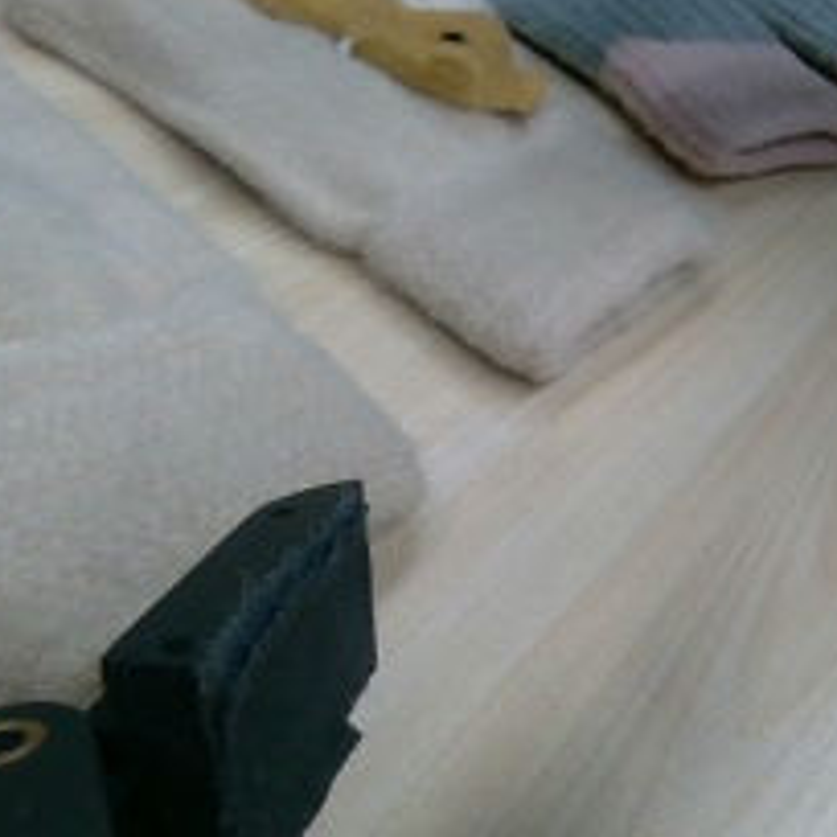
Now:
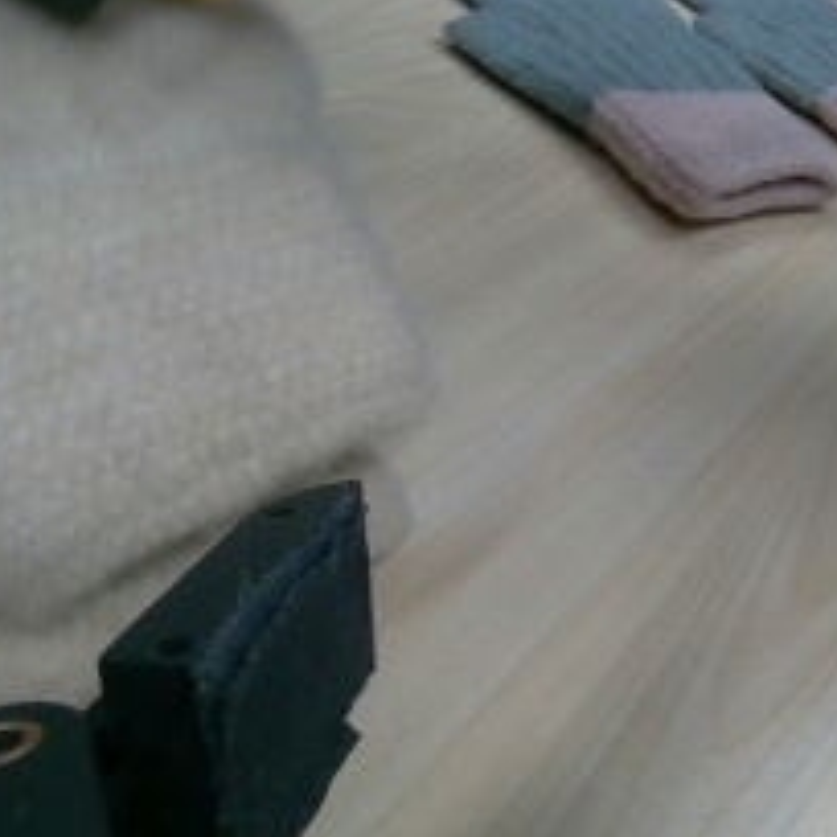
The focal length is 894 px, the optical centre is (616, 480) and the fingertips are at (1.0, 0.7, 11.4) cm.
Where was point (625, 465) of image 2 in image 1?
[643, 433]
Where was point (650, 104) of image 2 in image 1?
[664, 54]
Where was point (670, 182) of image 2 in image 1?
[687, 136]
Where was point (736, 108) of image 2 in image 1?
[753, 61]
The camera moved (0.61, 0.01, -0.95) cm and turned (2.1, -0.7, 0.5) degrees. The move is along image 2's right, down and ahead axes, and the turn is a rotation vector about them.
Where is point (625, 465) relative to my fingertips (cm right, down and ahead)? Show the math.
Same point in image 1: (643, 433)
Lens distortion: small
Without the rotation = (643, 433) rotated by (-2.1, 0.7, -0.5) degrees = (654, 466)
Shift in x = 654 - 625 = 29 px
Pixels from centre = 654 - 616 = 38 px
Depth = (focal length * move right - pixels from centre * move ahead) / shift = (894 * 0.61 - 38 * (-0.95)) / 29 = (545.34 - (-36.1)) / 29 = 581.44 / 29 = 20.0 cm
Right of the camera = (x - centre x) * depth / focal length = (625 - 616) * 20.0 / 894 = 0.2 cm
Down from the camera = (y - centre y) * depth / focal length = (465 - 480) * 20.0 / 894 = -0.3 cm
From the fingertips = (right, down, depth) - fingertips = (0.2, -0.3, 20.0) - (1.0, 0.7, 11.4) = (-0.8, -1.0, 8.6) cm
Between the fingers? no
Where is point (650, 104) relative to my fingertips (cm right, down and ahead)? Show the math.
Same point in image 1: (664, 54)
Lens distortion: small
Without the rotation = (664, 54) rotated by (-2.1, 0.7, -0.5) degrees = (671, 93)
Shift in x = 671 - 650 = 21 px
Pixels from centre = 671 - 616 = 55 px
Depth = (focal length * move right - pixels from centre * move ahead) / shift = (894 * 0.61 - 55 * (-0.95)) / 21 = (545.34 - (-52.25)) / 21 = 597.59 / 21 = 28.5 cm
Right of the camera = (x - centre x) * depth / focal length = (650 - 616) * 28.5 / 894 = 1.1 cm
Down from the camera = (y - centre y) * depth / focal length = (104 - 480) * 28.5 / 894 = -12.0 cm
From the fingertips = (right, down, depth) - fingertips = (1.1, -12.0, 28.5) - (1.0, 0.7, 11.4) = (0.1, -12.7, 17.1) cm
Between the fingers? no
